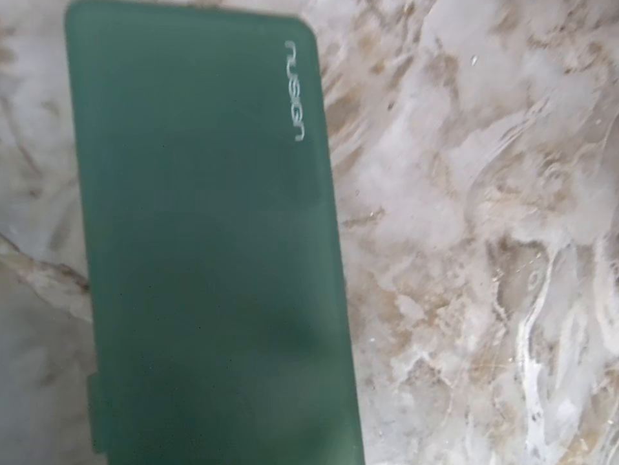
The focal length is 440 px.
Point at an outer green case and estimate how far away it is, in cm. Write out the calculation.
Location: (226, 434)
Opposite edges: (95, 332), (345, 303)
Apparent size = √((345 - 95)² + (332 - 303)²) = 252 px
Real size ≈ 6.7 cm
Distance = focal length × real size / apparent size = 440 × 6.7 / 252 = 11.7 cm
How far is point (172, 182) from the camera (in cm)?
11.3
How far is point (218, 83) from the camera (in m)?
0.119
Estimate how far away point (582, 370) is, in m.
0.196
